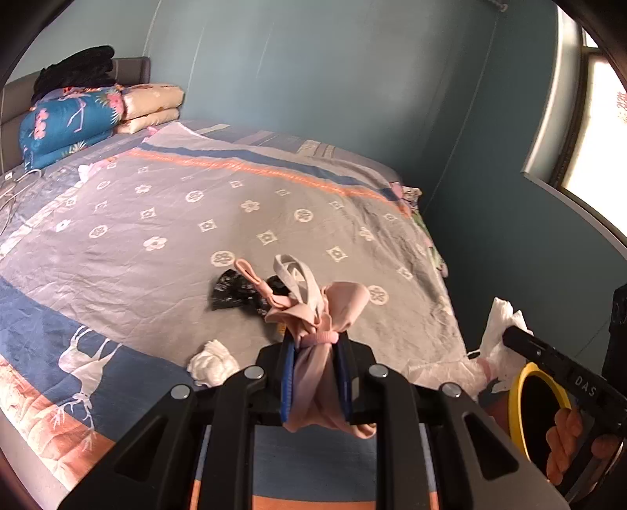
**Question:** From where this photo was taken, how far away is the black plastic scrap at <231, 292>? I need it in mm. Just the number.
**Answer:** 349

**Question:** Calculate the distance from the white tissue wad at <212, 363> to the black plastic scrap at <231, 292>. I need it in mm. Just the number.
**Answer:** 126

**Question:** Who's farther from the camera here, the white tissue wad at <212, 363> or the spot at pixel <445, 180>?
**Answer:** spot at pixel <445, 180>

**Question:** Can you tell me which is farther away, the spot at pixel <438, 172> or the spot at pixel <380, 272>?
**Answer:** spot at pixel <438, 172>

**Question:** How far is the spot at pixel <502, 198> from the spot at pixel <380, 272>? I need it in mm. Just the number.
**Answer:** 820

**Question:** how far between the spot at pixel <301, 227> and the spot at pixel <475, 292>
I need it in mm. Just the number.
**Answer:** 824

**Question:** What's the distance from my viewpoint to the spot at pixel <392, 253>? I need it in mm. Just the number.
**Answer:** 556

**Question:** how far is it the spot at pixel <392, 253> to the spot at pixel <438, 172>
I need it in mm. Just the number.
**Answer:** 1320

